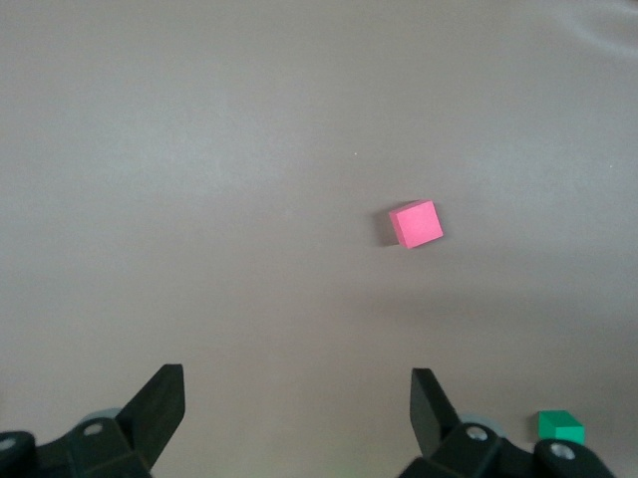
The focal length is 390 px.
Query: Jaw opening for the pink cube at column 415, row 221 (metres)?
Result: 0.067
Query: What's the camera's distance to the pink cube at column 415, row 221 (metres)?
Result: 0.597
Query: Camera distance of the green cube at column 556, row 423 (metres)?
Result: 0.664
